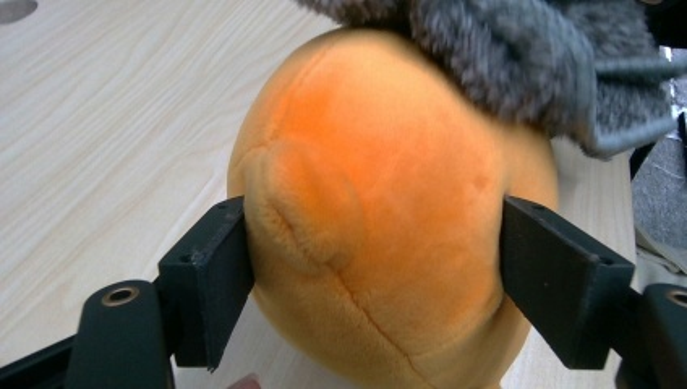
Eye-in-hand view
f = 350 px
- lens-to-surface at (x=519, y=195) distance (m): 0.09
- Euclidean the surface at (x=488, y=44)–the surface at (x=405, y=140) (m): 0.05
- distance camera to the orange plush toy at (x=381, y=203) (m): 0.08
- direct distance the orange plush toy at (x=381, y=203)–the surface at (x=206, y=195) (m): 0.15
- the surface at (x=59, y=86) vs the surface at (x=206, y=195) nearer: surface at (x=206, y=195)
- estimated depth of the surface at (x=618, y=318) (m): 0.07
